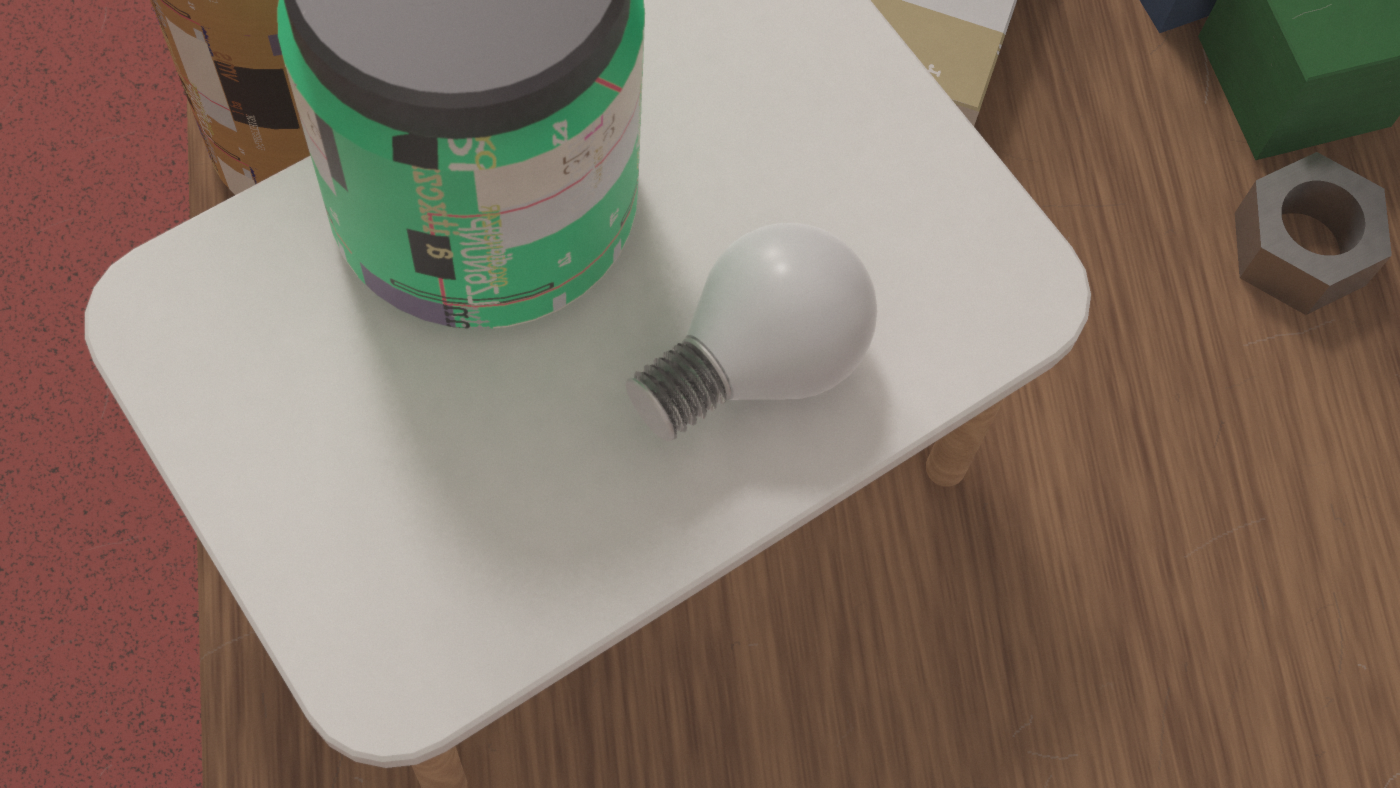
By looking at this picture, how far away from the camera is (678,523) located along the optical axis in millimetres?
415

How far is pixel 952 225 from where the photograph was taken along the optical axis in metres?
0.45

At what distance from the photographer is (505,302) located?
413 mm

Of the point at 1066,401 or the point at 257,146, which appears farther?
the point at 1066,401

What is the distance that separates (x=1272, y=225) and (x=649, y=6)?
0.20 m

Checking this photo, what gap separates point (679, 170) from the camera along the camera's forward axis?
0.45 m

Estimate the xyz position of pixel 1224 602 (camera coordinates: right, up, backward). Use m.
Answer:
(0.147, -0.058, -0.525)

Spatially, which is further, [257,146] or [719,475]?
[257,146]

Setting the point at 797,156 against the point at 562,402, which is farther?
the point at 797,156

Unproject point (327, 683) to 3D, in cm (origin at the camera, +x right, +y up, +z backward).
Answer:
(-7.9, -6.1, -39.7)

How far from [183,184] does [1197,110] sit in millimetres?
912

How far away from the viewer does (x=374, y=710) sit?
0.40 m

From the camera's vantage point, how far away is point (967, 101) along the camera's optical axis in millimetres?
550

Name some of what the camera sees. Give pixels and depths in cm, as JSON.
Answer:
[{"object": "nut", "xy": [1331, 206], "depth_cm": 56.5}]

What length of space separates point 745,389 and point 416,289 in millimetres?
75

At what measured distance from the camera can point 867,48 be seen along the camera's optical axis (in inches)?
18.32

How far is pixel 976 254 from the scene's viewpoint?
44.5 centimetres

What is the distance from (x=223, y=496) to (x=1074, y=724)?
23.8 cm
